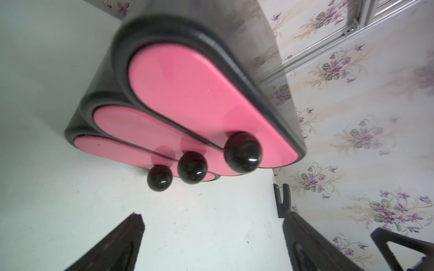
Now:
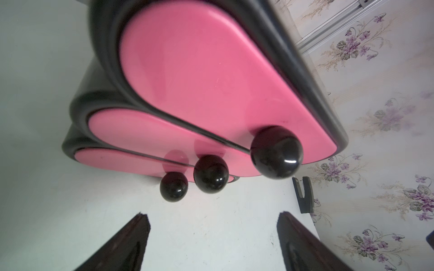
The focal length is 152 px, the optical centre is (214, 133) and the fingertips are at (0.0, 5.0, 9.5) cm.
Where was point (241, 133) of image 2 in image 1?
[218, 135]
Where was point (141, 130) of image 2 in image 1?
[136, 125]
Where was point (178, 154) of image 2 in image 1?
[166, 149]
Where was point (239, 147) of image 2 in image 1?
[216, 146]
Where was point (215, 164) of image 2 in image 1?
[197, 160]
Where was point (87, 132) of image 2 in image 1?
[91, 122]
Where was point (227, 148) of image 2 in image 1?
[207, 147]
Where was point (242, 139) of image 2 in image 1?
[218, 139]
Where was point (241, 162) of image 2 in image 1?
[219, 160]
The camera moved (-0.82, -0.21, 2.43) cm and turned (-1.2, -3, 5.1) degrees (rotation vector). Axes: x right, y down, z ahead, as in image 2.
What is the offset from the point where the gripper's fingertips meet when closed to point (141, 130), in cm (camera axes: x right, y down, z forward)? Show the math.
In image 1: (136, 125)
Lens distortion: small
With the camera's turn undone = (136, 125) rotated by (1.2, 3, -5.1) degrees = (145, 129)
Disparity in x = 145 - 141 = 4 px, too small to triangulate
Depth: about 8.8 cm
Right of the camera = (x - centre x) * depth / focal length = (141 - 214) * 8.8 / 152 = -4.2 cm
Down from the camera = (y - centre y) * depth / focal length = (130 - 133) * 8.8 / 152 = -0.2 cm
Offset = (right, down, depth) - fingertips = (-4.2, -0.2, 8.8) - (0.0, 5.0, 9.5) = (-4.2, -5.2, -0.7) cm
Between the fingers? no
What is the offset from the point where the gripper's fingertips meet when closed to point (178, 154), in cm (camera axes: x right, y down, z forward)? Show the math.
In image 1: (166, 149)
Lens distortion: small
With the camera's turn undone = (166, 149) rotated by (1.2, 3, -5.1) degrees = (176, 149)
Disparity in y = 149 - 154 = -5 px, too small to triangulate
Depth: about 12.2 cm
Right of the camera: about -2.9 cm
Down from the camera: about 1.5 cm
Offset = (right, down, depth) - fingertips = (-2.9, 1.5, 12.2) - (0.0, 5.0, 9.5) = (-2.9, -3.5, 2.7) cm
Between the fingers? no
